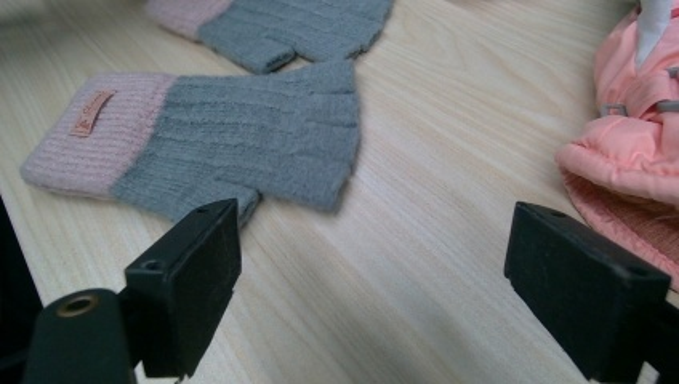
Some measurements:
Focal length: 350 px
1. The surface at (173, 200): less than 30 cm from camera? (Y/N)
Y
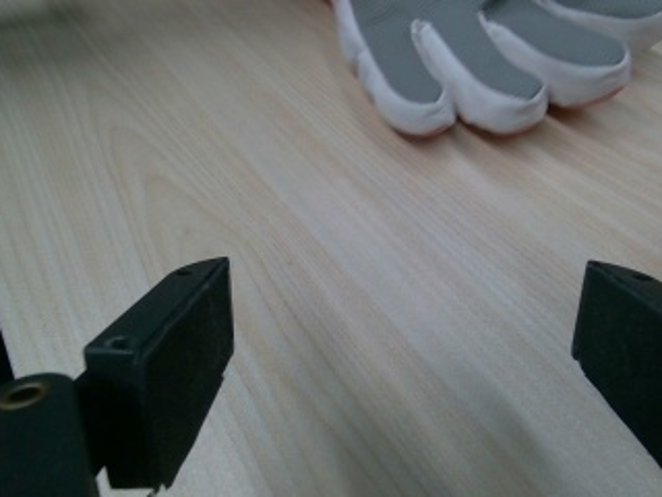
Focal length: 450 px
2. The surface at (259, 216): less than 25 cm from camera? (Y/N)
Y
